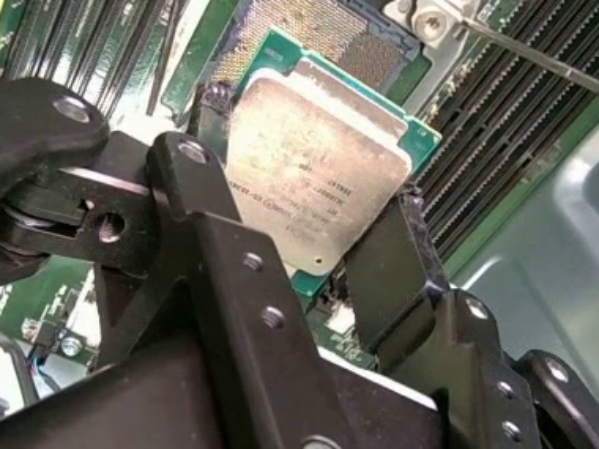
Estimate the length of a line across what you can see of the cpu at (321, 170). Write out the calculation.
Physical size ≈ 4.4 cm
Edge pixels: (231, 110), (380, 210)
Size in pixels = sqrt((380 - 231)^2 + (210 - 110)^2) = 179 px
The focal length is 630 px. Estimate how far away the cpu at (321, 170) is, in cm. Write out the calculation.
Depth = focal length * physical size / size in pixels = 630 * 4.4 / 179 = 15.5 cm
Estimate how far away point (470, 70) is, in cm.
18.9
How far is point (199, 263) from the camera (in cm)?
8.9
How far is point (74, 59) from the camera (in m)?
0.183
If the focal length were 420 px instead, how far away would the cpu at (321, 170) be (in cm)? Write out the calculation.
Depth = focal length * physical size / size in pixels = 420 * 4.4 / 179 = 10.3 cm
